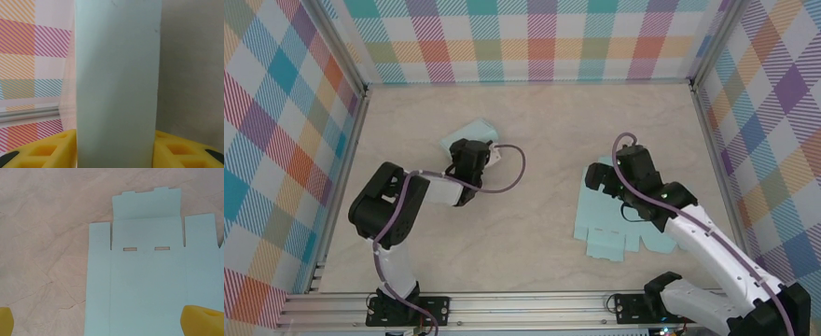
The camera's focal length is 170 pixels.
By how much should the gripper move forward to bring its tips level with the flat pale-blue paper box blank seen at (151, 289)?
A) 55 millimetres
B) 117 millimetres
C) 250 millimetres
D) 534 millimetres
B

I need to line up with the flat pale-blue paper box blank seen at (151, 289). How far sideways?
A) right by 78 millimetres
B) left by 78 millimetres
A

